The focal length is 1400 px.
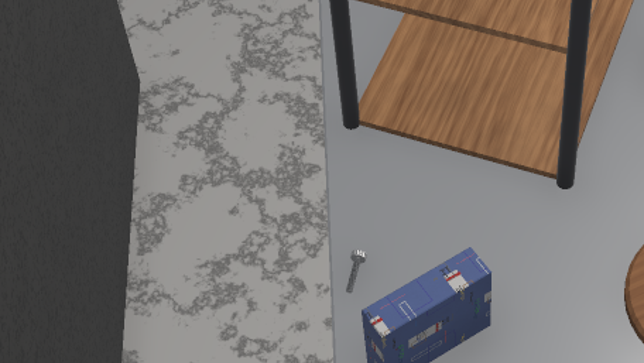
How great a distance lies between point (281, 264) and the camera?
1864 millimetres

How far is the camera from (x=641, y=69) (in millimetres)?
1171

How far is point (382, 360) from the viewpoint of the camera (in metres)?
0.986

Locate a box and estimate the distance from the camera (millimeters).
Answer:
(427, 317), 971 millimeters

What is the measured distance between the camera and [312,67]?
2066mm

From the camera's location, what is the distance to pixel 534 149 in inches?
44.19

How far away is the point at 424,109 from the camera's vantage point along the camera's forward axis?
1.156 m

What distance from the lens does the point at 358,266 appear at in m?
1.070

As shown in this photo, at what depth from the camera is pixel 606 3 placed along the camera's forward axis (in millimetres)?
1210
